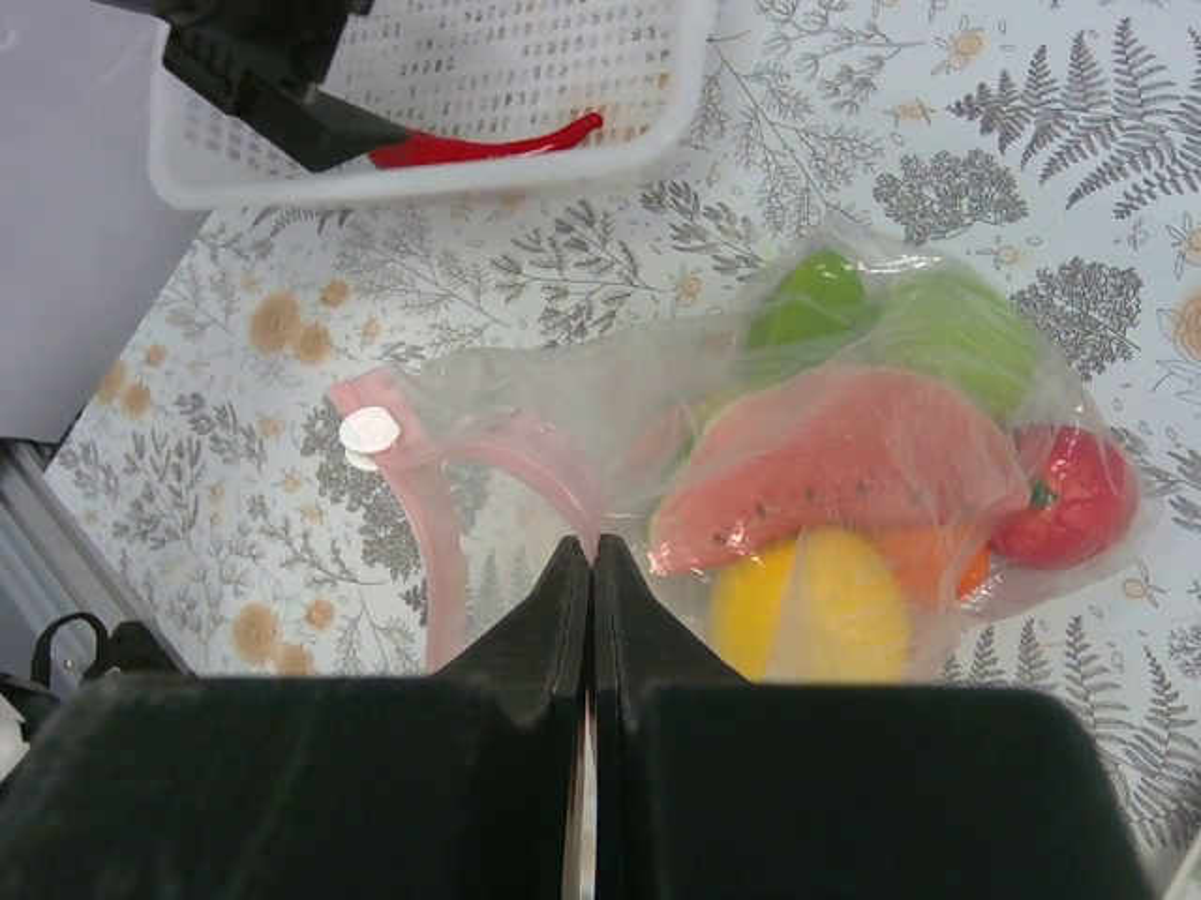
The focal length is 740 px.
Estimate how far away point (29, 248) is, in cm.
53.2
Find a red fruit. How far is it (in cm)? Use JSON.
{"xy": [1081, 507], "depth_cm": 28.9}
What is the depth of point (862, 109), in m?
0.407
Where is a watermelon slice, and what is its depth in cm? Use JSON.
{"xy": [845, 445], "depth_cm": 28.3}
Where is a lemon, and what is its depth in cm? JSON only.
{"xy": [811, 610], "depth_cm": 27.2}
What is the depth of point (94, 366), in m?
0.620
